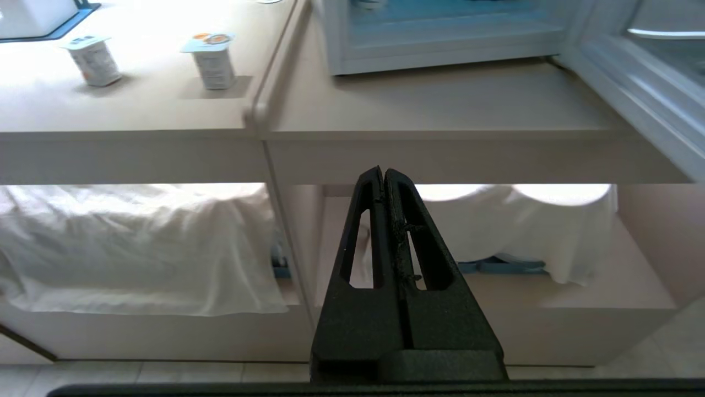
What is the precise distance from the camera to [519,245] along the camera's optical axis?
2.579 feet

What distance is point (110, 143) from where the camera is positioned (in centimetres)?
47.4

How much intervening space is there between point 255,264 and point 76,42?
499mm

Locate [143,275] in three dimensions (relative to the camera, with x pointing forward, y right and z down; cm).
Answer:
(83.8, -48.8, 17.4)

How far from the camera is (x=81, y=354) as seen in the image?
1084mm

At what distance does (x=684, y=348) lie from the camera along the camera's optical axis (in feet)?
3.665

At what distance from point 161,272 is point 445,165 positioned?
27.31 inches

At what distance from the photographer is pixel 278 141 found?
469 millimetres

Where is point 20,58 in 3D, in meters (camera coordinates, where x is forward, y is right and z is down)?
(0.621, -0.573, -0.246)

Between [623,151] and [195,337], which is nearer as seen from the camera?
[623,151]

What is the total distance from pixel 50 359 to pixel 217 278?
0.730 m

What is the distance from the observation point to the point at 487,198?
0.722 m

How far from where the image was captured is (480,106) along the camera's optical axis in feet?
1.569

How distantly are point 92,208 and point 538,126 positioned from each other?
2.949 ft

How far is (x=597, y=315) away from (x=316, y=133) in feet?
2.655

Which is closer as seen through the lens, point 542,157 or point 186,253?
point 542,157

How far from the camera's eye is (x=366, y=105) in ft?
1.599

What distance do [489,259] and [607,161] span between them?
1.377ft

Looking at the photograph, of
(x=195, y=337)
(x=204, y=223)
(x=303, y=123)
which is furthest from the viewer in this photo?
(x=195, y=337)

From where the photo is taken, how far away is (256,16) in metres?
0.727

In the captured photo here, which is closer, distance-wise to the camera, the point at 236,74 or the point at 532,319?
the point at 236,74

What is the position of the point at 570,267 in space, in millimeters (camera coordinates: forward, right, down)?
(760, 461, 140)

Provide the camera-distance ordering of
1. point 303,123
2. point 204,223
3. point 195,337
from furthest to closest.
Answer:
point 195,337 > point 204,223 > point 303,123
